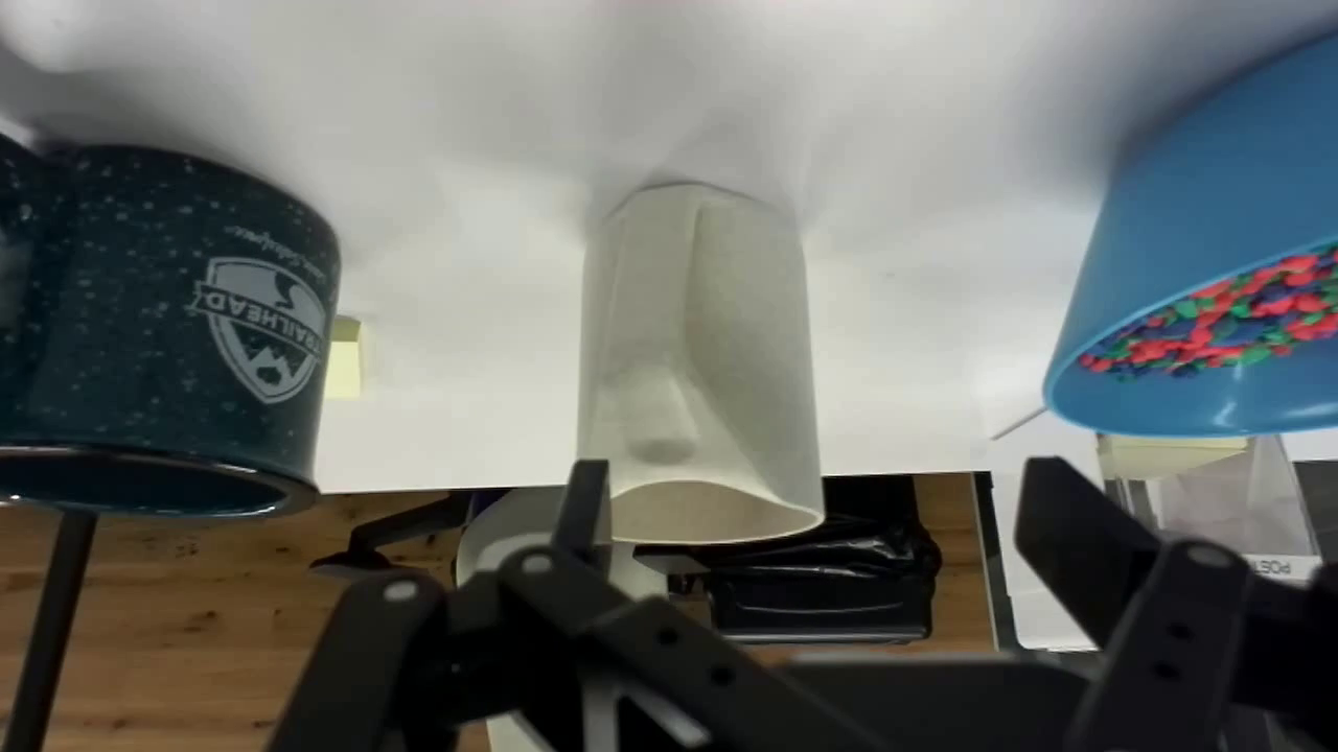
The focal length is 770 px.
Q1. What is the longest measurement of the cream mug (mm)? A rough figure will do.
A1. 128 millimeters

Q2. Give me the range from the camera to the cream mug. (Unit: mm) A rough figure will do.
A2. 205 millimeters

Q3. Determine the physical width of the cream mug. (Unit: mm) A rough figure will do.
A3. 72 millimeters

